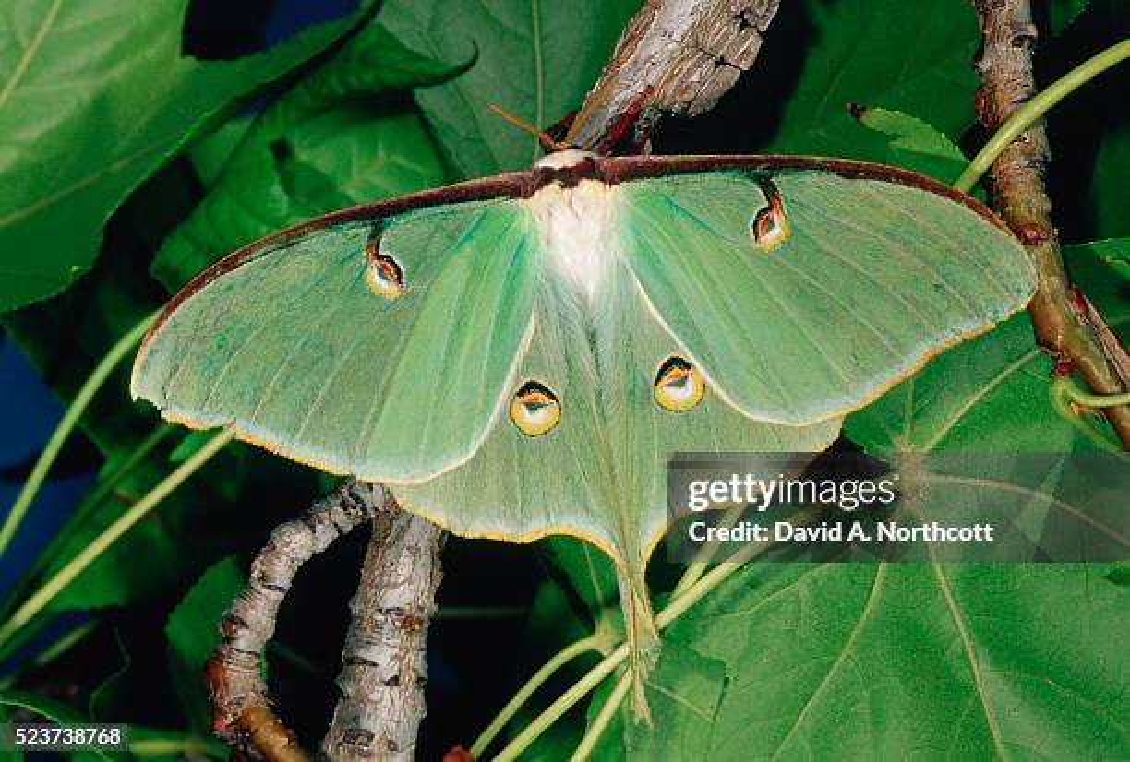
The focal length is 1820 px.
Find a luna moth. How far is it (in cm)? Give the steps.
Pixel: (584, 334)
Edges: (133, 393), (1027, 275)
Size in the image = sqrt((1027 - 133)**2 + (393 - 275)**2) = 902 px
Real size ~ 10.2 cm
Distance from the camera = focal length * real size / size in the image = 1820 * 10.2 / 902 = 20.6 cm
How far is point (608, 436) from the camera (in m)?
0.209
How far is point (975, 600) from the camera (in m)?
0.219
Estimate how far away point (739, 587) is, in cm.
22.4
